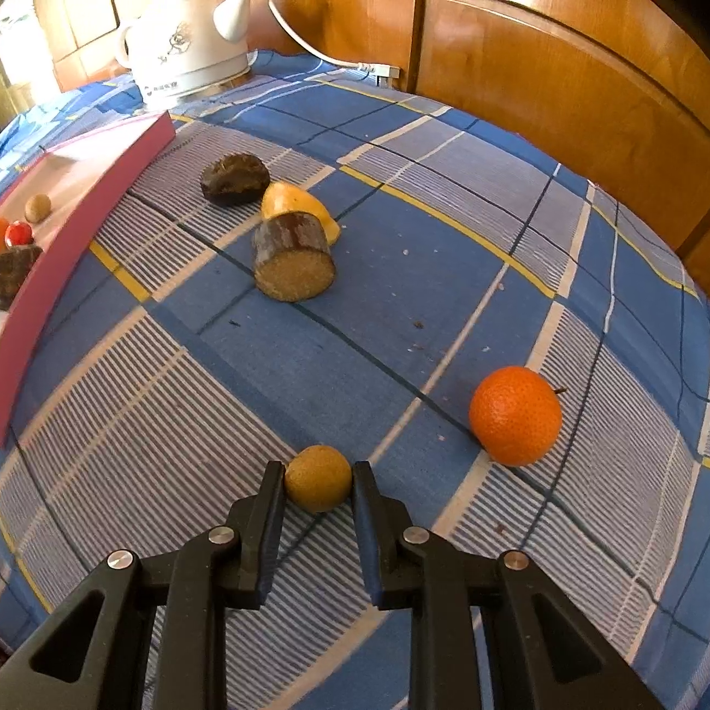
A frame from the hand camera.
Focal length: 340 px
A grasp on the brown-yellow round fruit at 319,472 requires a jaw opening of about 0.022 m.
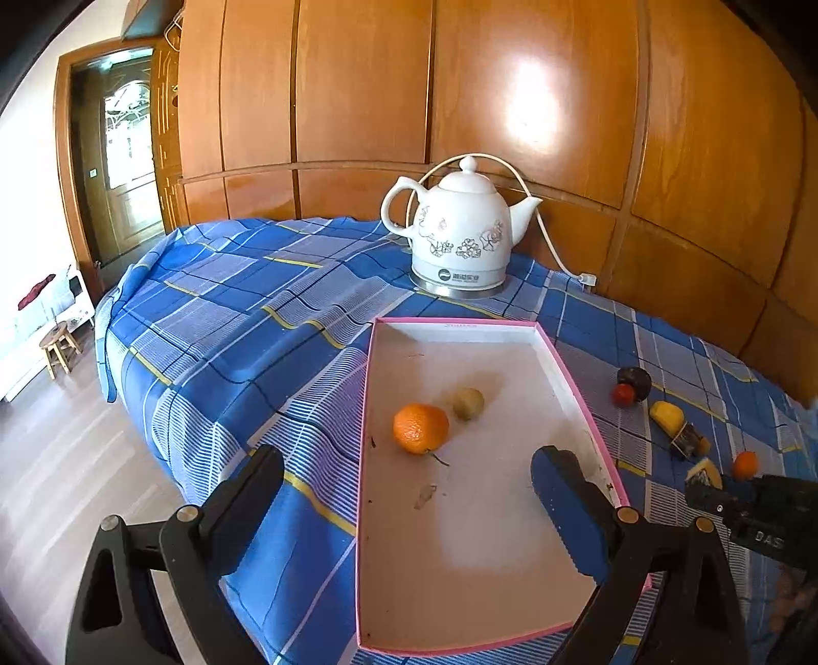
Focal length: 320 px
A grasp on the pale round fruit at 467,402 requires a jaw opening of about 0.027 m.
